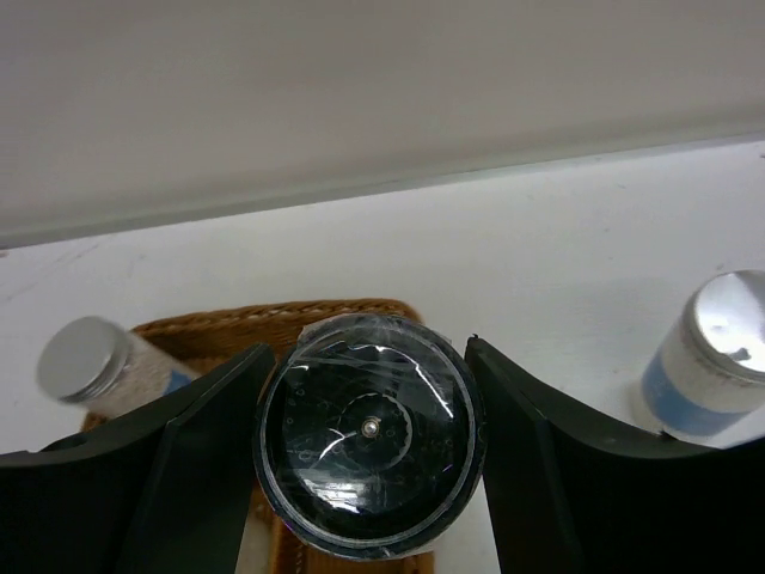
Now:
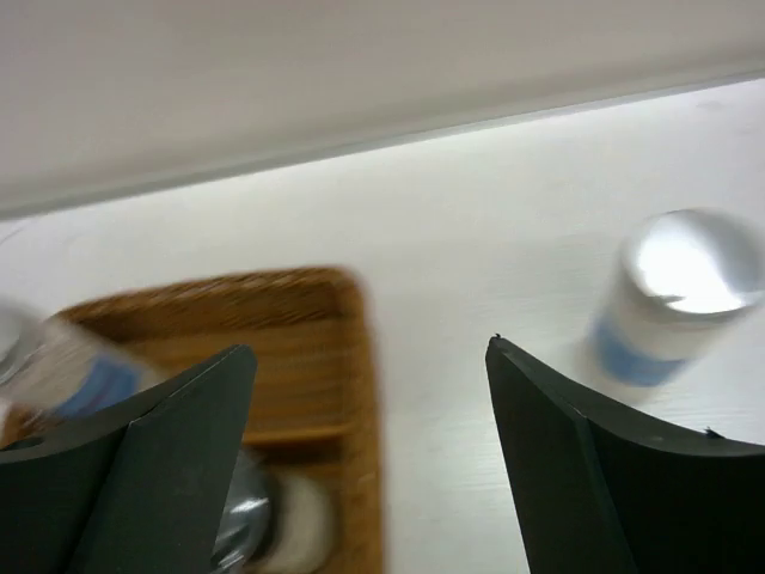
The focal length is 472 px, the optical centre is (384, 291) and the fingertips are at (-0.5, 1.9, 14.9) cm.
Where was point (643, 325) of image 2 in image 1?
[700, 376]
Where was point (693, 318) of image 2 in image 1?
[754, 375]
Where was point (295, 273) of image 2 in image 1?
[355, 306]
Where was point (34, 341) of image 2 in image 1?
[126, 356]
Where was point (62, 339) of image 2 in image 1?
[148, 354]
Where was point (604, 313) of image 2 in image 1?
[657, 360]
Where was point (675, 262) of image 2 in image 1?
[737, 320]
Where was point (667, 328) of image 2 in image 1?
[726, 381]
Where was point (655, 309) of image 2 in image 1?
[714, 361]
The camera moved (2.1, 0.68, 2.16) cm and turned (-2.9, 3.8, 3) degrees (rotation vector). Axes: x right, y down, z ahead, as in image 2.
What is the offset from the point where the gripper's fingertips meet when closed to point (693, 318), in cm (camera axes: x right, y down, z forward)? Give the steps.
Match in image 1: (754, 375)
Lens distortion: small, but the parallax is too slight for a reliable depth
Depth by eye ≈ 20.9 cm
Right of the camera ≈ 13.9 cm
Down from the camera ≈ 1.2 cm
From the fingertips = (right, down, depth) - fingertips = (13.9, 1.2, 20.9) - (-0.5, 1.9, 14.9) = (14.4, -0.7, 6.0) cm
Between the fingers? no
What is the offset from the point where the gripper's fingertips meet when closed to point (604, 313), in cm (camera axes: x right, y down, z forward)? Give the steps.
Match in image 1: (657, 360)
Lens distortion: small, but the parallax is too slight for a reliable depth
Depth by eye ≈ 27.6 cm
Right of the camera = (x - centre x) · depth / focal length = (604 - 384) · 27.6 / 472 = 12.9 cm
Down from the camera = (y - centre y) · depth / focal length = (313 - 291) · 27.6 / 472 = 1.3 cm
From the fingertips = (right, down, depth) - fingertips = (12.9, 1.3, 27.6) - (-0.5, 1.9, 14.9) = (13.4, -0.6, 12.7) cm
Between the fingers? no
